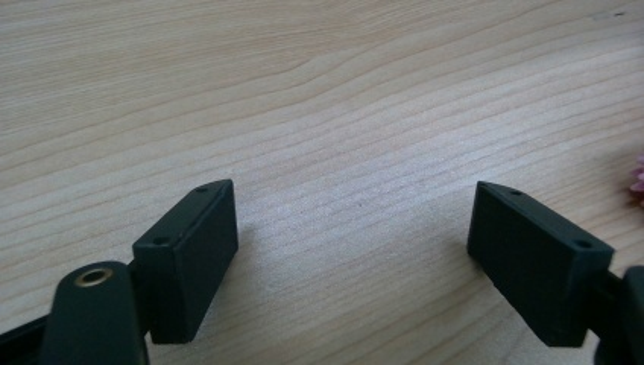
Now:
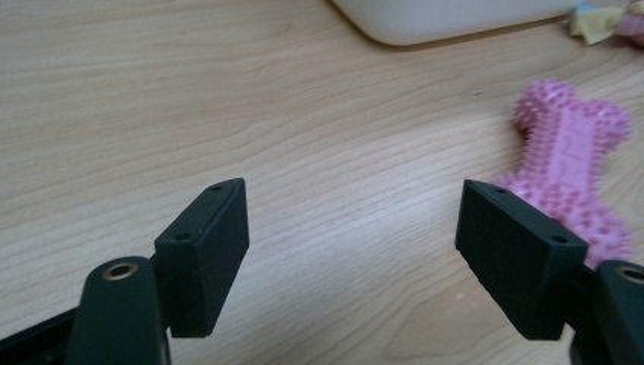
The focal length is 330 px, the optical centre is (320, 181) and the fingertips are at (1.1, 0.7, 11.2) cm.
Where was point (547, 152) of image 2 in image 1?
out of view
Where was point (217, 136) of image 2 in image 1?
[273, 71]
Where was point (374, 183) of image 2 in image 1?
[476, 133]
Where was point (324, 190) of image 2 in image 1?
[409, 141]
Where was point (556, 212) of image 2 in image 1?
out of view
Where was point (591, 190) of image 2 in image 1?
out of view
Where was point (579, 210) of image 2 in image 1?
out of view
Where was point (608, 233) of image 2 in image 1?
out of view
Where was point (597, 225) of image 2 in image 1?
out of view
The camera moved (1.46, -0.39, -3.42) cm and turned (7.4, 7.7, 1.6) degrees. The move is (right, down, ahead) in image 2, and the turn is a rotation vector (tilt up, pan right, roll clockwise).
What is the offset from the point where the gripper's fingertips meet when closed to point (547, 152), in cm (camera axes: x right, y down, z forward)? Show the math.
In image 1: out of view, so can't triangulate
Depth: about 15.4 cm
Right of the camera = (x - centre x) * depth / focal length = (547 - 320) * 15.4 / 330 = 10.6 cm
Down from the camera = (y - centre y) * depth / focal length = (152 - 181) * 15.4 / 330 = -1.4 cm
From the fingertips = (right, down, depth) - fingertips = (10.6, -1.4, 15.4) - (1.1, 0.7, 11.2) = (9.5, -2.1, 4.2) cm
Between the fingers? no
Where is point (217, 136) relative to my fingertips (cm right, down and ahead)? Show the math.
In image 1: (273, 71)
Lens distortion: small
Without the rotation = (273, 71) rotated by (-7.4, -7.7, -1.6) degrees = (226, 116)
Disparity in y = 116 - 136 = -20 px
Pixels from centre = 116 - 181 = -65 px
Depth = (focal length * move down - pixels from centre * move ahead) / disparity = (330 * (-0.39) - (-65) * (-3.42)) / (-20) = (-128.7 - 222.3) / (-20) = -351 / (-20) = 17.6 cm
Right of the camera = (x - centre x) * depth / focal length = (217 - 320) * 17.6 / 330 = -5.5 cm
Down from the camera = (y - centre y) * depth / focal length = (136 - 181) * 17.6 / 330 = -2.4 cm
From the fingertips = (right, down, depth) - fingertips = (-5.5, -2.4, 17.6) - (1.1, 0.7, 11.2) = (-6.6, -3.1, 6.4) cm
Between the fingers? no
